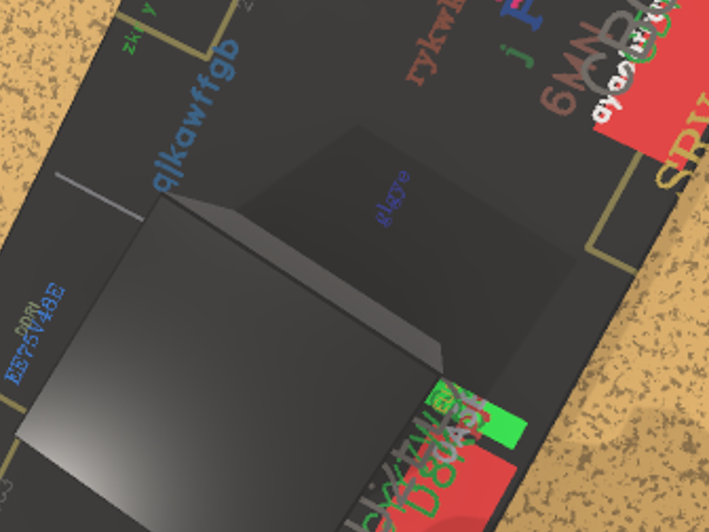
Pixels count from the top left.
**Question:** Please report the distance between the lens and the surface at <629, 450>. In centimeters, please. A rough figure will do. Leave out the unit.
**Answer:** 18

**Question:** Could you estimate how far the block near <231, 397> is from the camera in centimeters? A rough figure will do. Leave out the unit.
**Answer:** 11

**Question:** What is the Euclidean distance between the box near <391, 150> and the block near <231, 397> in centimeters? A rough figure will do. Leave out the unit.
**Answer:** 6

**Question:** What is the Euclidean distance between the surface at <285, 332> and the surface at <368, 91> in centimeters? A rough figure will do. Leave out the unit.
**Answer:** 6

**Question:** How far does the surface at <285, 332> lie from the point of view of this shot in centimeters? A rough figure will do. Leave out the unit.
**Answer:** 11

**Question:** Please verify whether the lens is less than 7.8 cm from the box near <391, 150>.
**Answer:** no

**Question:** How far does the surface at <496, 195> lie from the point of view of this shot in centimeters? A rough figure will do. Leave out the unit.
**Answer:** 15

